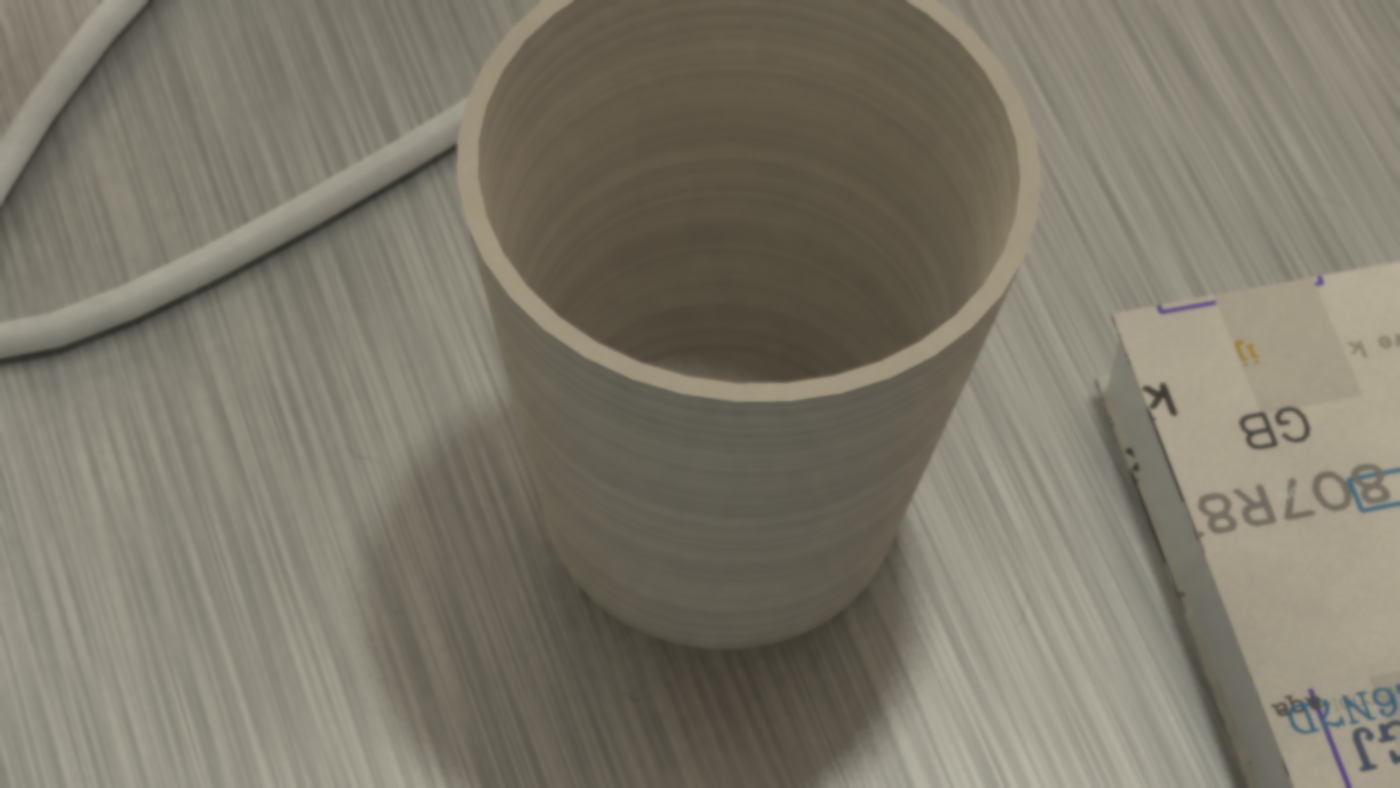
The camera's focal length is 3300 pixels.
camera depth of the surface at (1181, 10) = 61.1 centimeters
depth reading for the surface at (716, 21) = 50.4 centimeters
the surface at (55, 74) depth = 58.4 centimeters
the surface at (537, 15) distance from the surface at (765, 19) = 3.8 centimeters
